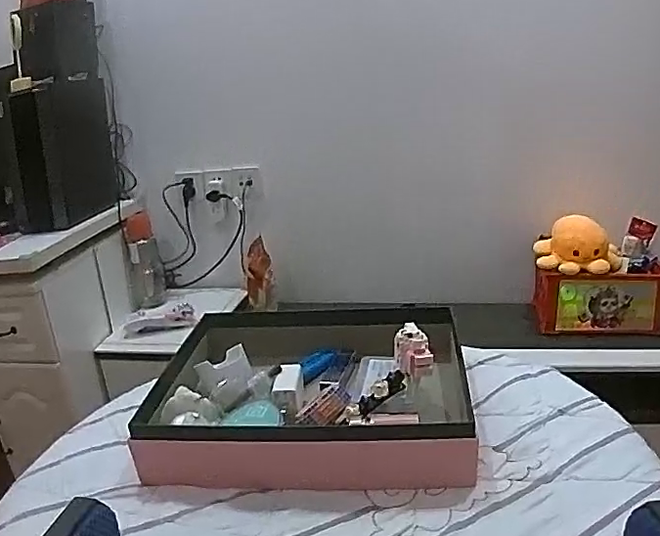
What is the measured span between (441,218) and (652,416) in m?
0.730

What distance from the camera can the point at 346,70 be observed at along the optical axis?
58.76 inches

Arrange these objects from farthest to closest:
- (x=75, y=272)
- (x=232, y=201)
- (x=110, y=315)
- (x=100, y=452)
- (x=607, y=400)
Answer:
1. (x=232, y=201)
2. (x=110, y=315)
3. (x=75, y=272)
4. (x=607, y=400)
5. (x=100, y=452)

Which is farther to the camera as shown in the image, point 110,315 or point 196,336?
point 110,315

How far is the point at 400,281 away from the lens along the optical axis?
5.340 feet

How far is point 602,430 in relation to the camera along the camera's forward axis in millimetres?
483

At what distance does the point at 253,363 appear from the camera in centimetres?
66.7

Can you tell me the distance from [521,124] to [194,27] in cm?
89.8

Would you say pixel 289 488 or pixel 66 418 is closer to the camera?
pixel 289 488

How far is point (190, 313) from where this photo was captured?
1519 millimetres

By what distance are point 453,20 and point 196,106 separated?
0.713 m

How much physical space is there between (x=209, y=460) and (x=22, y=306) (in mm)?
986

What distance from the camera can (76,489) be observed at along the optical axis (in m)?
0.458

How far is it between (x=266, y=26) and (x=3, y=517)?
53.49 inches

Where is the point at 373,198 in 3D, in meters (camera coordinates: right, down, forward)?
(0.111, -0.184, 1.578)

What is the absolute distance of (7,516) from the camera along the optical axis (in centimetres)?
42.4

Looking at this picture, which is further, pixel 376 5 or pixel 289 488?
pixel 376 5

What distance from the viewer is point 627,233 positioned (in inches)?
58.21

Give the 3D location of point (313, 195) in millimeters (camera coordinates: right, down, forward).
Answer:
(-45, -195, 1605)

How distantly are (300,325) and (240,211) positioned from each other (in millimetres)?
1028

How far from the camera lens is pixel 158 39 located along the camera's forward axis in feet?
5.069

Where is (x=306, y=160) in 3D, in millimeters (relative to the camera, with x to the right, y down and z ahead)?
(-63, -284, 1582)

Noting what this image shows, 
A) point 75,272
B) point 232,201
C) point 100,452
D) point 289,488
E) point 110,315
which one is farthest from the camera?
point 232,201
